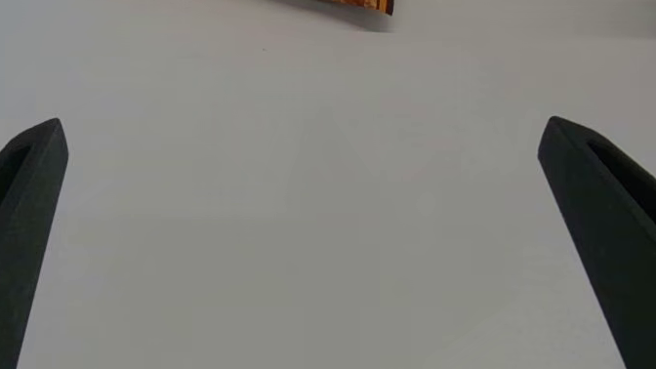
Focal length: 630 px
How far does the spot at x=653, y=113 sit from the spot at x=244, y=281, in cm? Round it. 22
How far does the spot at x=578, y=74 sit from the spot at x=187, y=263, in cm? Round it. 23
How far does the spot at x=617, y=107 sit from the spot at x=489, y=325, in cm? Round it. 15
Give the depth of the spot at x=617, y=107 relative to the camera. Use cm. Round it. 31
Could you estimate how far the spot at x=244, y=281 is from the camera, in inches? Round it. 8
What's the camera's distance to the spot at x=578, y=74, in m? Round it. 0.33
